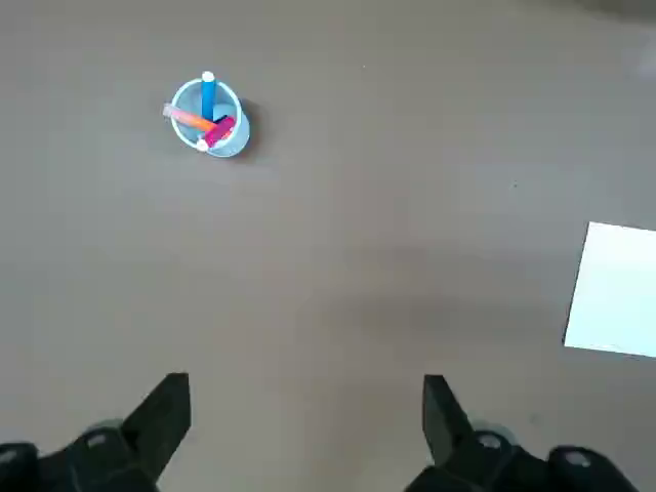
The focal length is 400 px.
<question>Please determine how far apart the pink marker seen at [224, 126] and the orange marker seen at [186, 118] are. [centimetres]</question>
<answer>5.3 cm</answer>
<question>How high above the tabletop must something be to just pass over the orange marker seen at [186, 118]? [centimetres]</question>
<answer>12.6 cm</answer>
